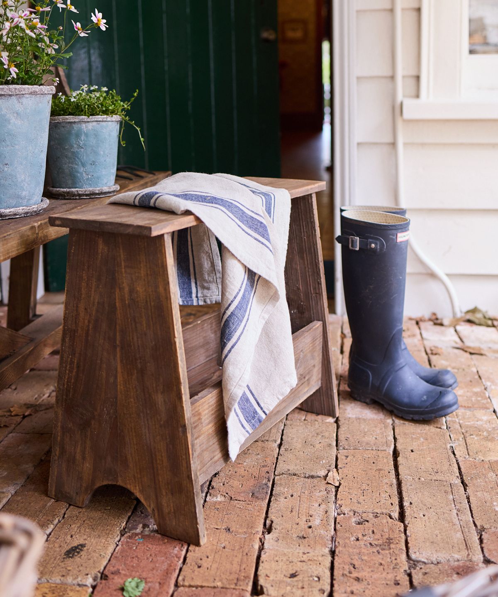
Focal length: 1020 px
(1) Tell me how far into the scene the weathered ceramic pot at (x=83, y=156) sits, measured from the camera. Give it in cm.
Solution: It's 180.2 centimetres away.
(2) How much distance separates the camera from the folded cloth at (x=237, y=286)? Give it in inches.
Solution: Its depth is about 63.4 inches.
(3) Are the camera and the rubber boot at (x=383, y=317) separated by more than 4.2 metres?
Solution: No
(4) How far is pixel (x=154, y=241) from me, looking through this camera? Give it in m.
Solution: It's about 1.515 metres away.
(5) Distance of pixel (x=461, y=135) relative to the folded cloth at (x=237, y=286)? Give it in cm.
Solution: Best guess: 109.8 centimetres.
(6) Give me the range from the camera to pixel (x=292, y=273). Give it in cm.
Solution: Estimated at 194.4 centimetres.
